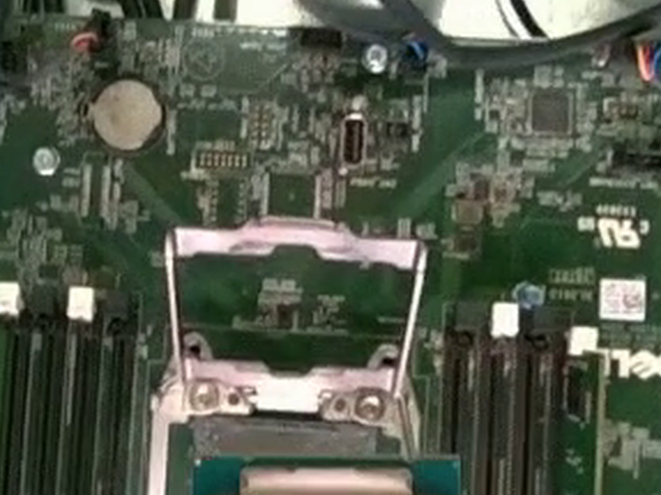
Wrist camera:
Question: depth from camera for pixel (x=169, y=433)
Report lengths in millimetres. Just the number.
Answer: 258

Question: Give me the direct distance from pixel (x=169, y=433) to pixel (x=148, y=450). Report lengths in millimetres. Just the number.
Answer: 8

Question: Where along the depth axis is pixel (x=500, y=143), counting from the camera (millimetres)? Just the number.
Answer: 269

